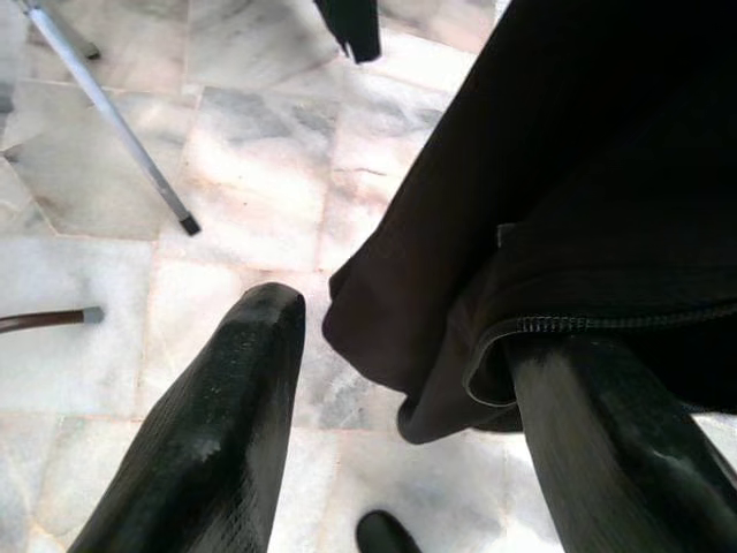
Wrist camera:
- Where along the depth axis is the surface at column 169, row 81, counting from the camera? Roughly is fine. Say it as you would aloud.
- Eight hundred eighty-one millimetres.
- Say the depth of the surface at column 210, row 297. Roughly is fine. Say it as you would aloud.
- Seven hundred forty-seven millimetres.
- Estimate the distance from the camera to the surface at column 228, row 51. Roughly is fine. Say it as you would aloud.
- Nine hundred eleven millimetres.
